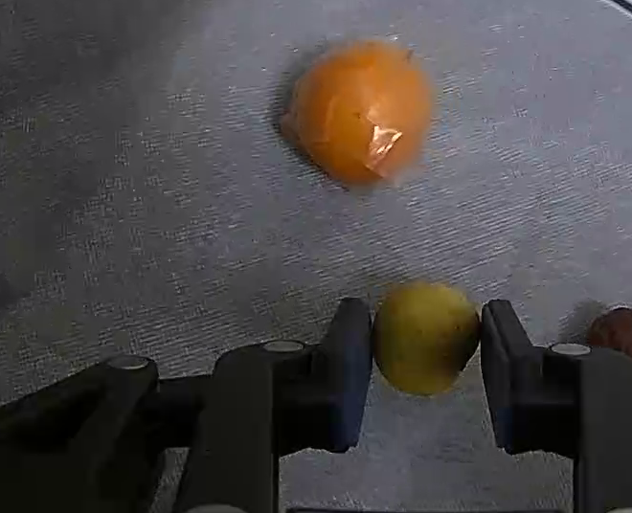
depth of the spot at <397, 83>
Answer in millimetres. 182 millimetres
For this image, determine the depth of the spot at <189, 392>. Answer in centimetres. 10.0 centimetres
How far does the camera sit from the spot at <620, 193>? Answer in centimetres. 21.7 centimetres
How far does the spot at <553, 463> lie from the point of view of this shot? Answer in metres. 0.186 metres
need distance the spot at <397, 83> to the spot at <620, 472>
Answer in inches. 5.2 inches
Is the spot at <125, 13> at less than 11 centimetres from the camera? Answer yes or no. no
